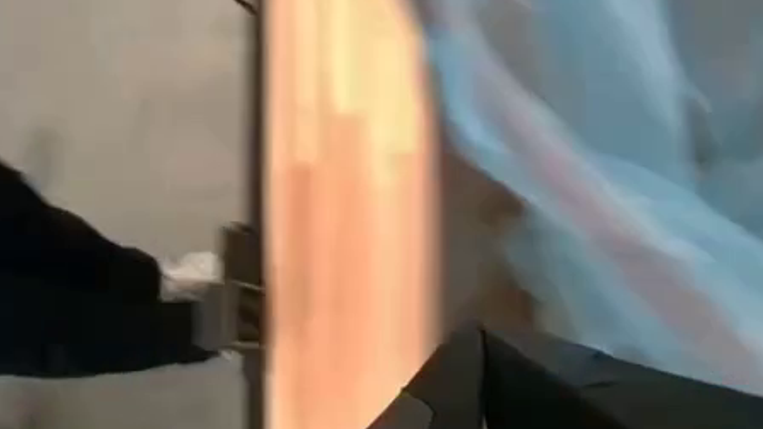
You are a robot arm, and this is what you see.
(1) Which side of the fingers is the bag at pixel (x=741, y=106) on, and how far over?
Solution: Right 175 millimetres
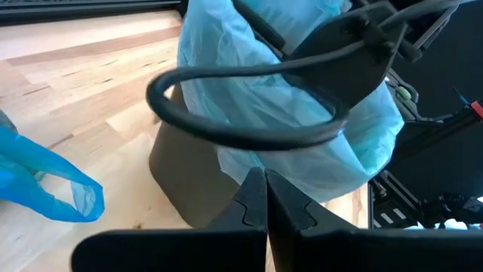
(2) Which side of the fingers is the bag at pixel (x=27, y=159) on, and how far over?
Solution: Left 180 millimetres
